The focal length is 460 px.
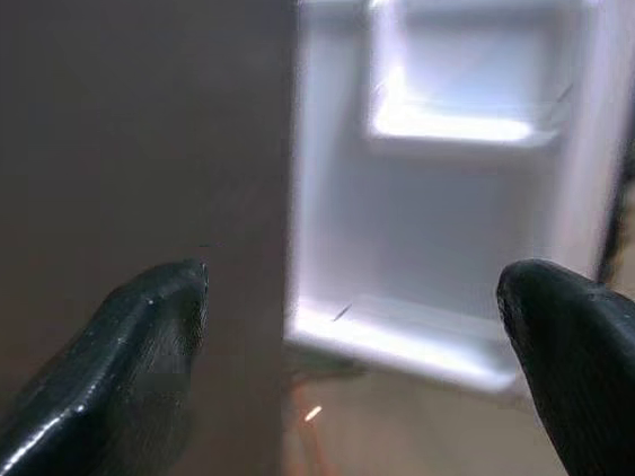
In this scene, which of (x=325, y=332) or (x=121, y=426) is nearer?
(x=121, y=426)

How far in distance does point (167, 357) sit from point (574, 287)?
0.232 feet

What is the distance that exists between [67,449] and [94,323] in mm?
20

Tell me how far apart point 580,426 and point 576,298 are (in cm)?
2.0

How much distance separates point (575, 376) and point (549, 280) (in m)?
0.02

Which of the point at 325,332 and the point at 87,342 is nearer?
the point at 87,342

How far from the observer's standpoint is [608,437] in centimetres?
6.6

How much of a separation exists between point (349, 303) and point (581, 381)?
602mm

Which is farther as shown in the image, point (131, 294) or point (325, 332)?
point (325, 332)

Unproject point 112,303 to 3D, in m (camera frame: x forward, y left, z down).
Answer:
(0.075, 0.033, 0.011)

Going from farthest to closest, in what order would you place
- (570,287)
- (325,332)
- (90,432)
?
(325,332), (570,287), (90,432)

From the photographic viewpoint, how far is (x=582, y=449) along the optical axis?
0.238 ft

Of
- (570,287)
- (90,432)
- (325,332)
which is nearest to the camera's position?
(90,432)

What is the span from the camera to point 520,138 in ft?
1.59

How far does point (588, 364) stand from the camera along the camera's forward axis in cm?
7.1

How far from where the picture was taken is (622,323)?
0.07 m

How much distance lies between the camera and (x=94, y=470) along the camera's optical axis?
0.06 m

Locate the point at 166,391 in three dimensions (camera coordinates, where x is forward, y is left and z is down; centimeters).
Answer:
(8.0, 2.6, 2.6)

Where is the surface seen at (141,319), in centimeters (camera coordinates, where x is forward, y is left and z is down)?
(7.2, 2.7, 1.3)

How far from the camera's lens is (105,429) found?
0.06 m

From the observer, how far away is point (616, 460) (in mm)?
66

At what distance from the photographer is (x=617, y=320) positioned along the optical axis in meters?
0.07
